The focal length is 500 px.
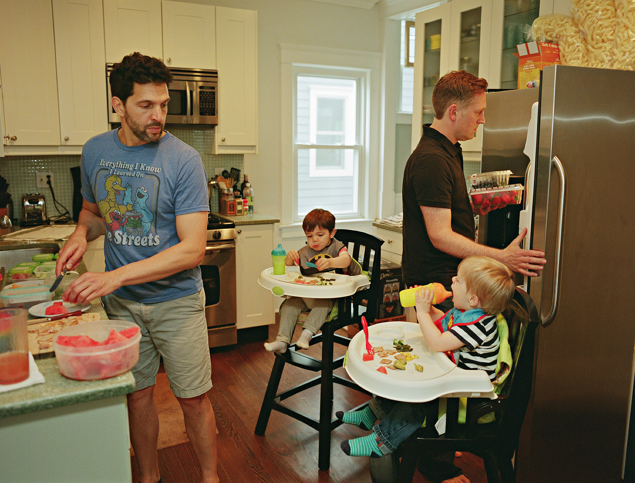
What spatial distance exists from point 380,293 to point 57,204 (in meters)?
2.57

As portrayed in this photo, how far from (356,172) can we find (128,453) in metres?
4.10

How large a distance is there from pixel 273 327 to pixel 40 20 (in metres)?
2.83

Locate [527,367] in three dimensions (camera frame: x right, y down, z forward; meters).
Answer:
(0.64, 0.38, 1.52)

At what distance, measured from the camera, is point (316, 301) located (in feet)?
8.44

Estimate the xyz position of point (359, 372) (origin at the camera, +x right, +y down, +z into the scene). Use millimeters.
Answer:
(131, 410, 1553)

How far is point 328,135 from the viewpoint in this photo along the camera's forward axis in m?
4.84

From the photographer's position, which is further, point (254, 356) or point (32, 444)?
point (254, 356)

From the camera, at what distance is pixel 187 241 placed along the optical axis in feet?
5.84

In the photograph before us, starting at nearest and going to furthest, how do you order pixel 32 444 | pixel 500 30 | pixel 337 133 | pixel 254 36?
pixel 32 444, pixel 500 30, pixel 254 36, pixel 337 133

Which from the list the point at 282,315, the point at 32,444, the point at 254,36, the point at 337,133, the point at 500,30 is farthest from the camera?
the point at 337,133

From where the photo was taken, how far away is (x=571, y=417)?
209cm

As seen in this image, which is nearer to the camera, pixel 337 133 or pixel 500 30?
pixel 500 30

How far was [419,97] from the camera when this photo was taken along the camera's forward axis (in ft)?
13.0

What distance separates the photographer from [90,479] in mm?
1146

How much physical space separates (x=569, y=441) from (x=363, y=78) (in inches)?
146

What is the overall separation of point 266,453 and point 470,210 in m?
1.53

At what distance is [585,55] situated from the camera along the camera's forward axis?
229 cm

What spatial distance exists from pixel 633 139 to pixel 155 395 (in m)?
2.84

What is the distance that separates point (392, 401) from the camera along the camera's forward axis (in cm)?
176

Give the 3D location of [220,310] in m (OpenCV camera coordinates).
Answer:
(-0.74, 0.52, 3.76)

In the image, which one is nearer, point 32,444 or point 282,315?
point 32,444

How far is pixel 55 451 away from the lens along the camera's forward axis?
1103mm
